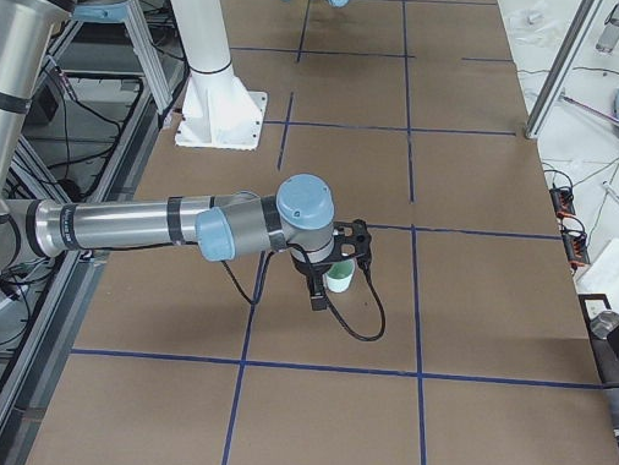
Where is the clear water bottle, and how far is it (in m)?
(618, 18), 1.820 m
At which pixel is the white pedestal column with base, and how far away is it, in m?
(220, 111), 1.383 m
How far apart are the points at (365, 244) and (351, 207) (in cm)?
53.9
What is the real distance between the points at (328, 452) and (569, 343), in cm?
61.0
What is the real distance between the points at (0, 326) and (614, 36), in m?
2.789
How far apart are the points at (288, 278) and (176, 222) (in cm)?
46.2
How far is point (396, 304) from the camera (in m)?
1.109
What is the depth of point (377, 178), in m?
1.346
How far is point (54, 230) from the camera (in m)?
0.706
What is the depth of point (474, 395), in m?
0.981
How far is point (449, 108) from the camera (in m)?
1.524
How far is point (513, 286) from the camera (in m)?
1.134
